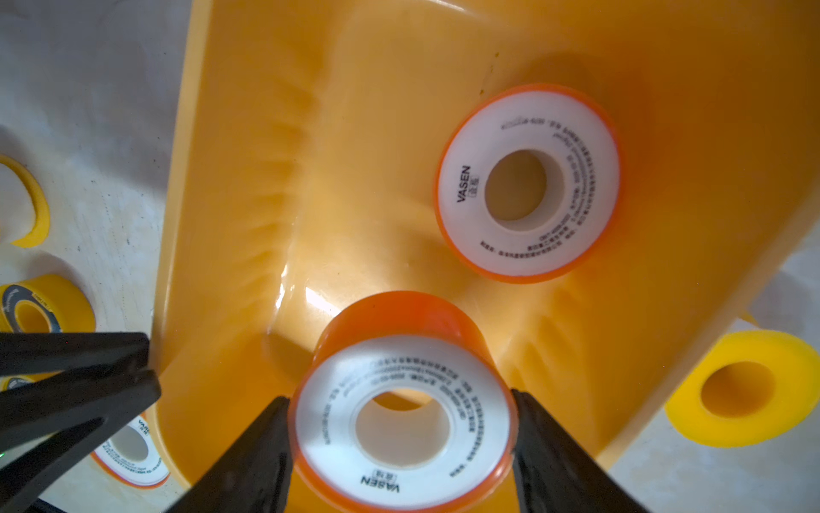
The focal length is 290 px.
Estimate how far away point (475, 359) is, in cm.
8.9
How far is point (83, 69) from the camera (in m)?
0.158
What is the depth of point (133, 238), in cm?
18.2
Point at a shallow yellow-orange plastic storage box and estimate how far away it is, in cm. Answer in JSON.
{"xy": [329, 93], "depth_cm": 13.7}
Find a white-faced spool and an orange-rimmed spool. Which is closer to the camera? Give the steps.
White-faced spool: pixel (542, 122), depth ≈ 11.2 cm
Orange-rimmed spool: pixel (399, 340), depth ≈ 8.9 cm
Depths: 8.9 < 11.2
Closer to the camera: orange-rimmed spool
